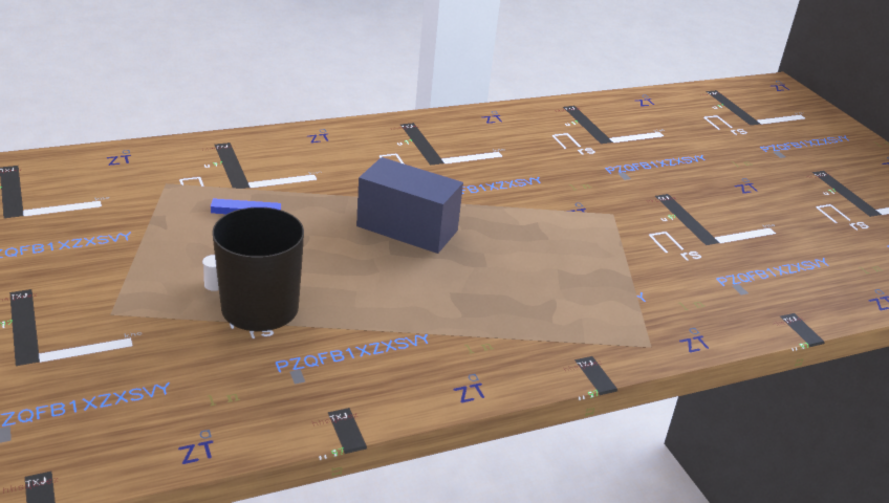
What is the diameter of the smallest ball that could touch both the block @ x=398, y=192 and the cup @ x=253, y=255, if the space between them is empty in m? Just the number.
0.131
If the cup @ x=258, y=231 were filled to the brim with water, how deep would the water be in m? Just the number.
0.083
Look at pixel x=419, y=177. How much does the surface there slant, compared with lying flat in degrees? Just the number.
0
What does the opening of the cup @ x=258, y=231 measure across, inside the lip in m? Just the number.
0.079
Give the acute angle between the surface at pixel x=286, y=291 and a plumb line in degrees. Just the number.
3
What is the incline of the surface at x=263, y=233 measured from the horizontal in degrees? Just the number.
87
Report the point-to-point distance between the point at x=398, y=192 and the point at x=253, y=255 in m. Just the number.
0.167
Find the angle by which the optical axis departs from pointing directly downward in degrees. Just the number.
55
